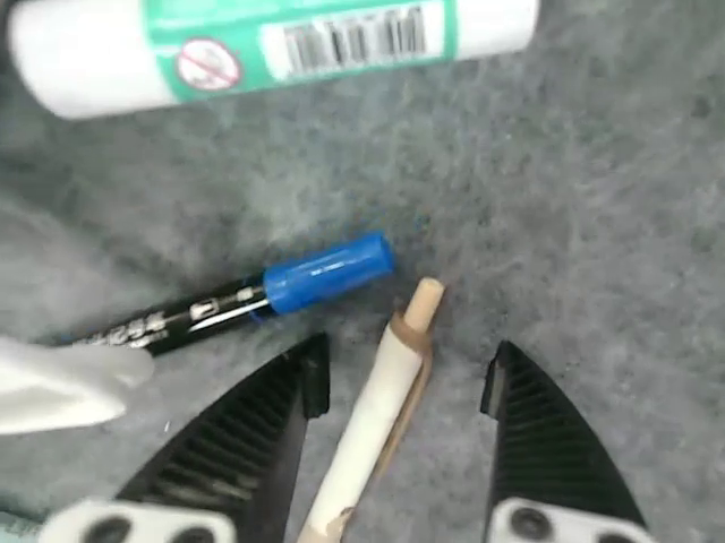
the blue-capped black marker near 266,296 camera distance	112 mm
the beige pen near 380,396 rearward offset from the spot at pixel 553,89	21 mm
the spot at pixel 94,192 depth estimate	114 mm
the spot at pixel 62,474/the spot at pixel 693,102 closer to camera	the spot at pixel 693,102
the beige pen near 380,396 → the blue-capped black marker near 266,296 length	37 mm
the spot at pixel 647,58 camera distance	100 mm
